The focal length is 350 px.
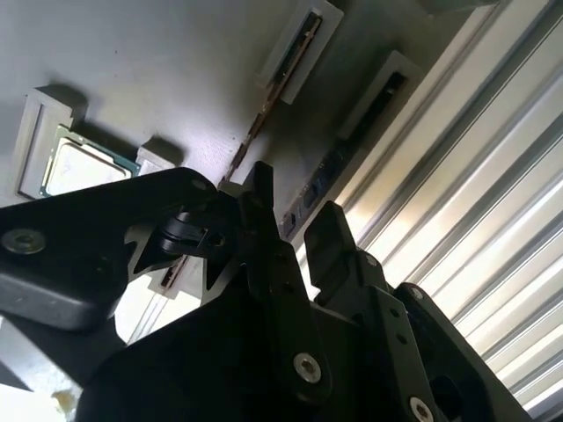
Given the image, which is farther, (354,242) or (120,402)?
(354,242)

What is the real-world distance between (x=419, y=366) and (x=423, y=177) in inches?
4.45

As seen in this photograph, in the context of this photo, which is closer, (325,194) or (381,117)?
(381,117)

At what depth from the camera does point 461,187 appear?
17.0 cm

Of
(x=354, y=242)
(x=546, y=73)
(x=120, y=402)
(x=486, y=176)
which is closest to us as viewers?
(x=120, y=402)

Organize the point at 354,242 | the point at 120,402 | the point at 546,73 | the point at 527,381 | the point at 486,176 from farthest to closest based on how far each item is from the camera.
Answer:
1. the point at 527,381
2. the point at 486,176
3. the point at 546,73
4. the point at 354,242
5. the point at 120,402

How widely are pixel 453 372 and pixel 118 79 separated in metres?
0.158

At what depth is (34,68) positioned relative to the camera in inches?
5.64

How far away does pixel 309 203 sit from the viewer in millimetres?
160

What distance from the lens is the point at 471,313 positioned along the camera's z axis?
0.205 meters

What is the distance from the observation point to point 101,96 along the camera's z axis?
5.81 inches

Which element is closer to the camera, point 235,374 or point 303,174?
point 235,374

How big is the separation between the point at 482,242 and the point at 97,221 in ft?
0.600

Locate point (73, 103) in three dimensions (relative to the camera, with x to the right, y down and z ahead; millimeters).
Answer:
(-87, -45, 145)

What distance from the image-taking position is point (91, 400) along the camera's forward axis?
0.051 m

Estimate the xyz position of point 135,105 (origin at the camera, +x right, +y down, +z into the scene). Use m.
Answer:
(-0.062, -0.045, 0.149)

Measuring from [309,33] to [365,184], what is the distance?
76 mm

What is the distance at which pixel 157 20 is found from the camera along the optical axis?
13.5 cm

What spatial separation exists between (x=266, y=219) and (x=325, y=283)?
0.111ft

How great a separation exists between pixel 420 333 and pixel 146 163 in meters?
0.126

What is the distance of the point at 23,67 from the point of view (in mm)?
143

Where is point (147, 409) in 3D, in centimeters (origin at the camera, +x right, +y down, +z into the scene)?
(-2.1, 3.1, 5.3)

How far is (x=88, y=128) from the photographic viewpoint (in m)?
0.154
